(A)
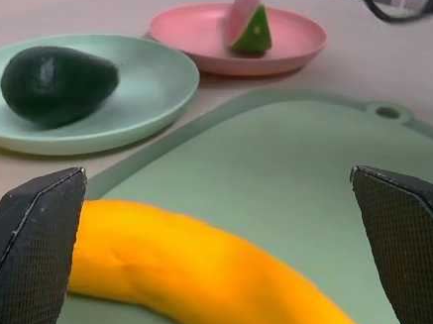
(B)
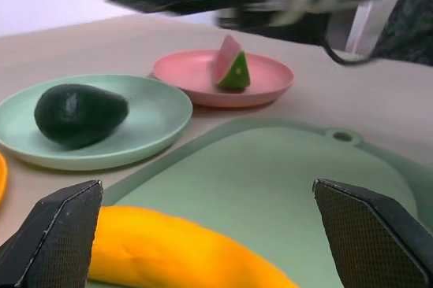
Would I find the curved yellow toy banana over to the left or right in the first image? Left.
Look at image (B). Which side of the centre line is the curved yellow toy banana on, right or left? Left.
